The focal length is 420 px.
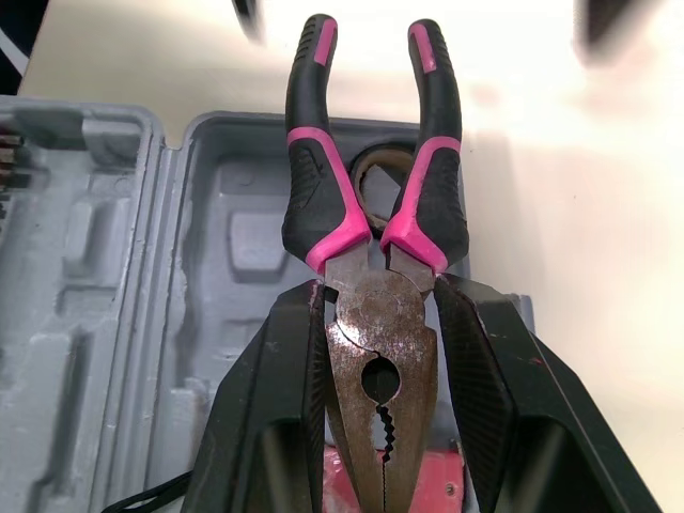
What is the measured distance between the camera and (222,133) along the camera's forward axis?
179mm

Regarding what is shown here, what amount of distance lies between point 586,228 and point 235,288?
6.48 inches

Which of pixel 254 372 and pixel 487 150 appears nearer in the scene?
pixel 254 372

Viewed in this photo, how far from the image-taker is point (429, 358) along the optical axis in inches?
3.39

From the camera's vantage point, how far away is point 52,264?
6.48 inches

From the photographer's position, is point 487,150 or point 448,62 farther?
point 487,150

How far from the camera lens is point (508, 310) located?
0.073 m

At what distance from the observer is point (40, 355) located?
148 mm

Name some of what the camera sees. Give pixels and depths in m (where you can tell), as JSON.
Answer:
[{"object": "pink-and-black pliers", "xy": [382, 353], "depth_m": 0.087}, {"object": "brown tape roll", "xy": [375, 175]}]

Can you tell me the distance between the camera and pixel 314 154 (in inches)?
4.31

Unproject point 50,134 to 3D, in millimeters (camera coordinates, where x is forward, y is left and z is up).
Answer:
(178, 126, 53)

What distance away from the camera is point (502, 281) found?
0.186 meters

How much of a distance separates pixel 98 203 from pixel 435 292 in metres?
0.148

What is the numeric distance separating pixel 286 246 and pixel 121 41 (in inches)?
6.83

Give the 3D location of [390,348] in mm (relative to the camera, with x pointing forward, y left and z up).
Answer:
(87, -10, -19)

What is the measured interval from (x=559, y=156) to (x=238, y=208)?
159 millimetres

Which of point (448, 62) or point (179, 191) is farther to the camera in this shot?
point (179, 191)

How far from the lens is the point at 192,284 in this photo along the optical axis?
16.5 centimetres
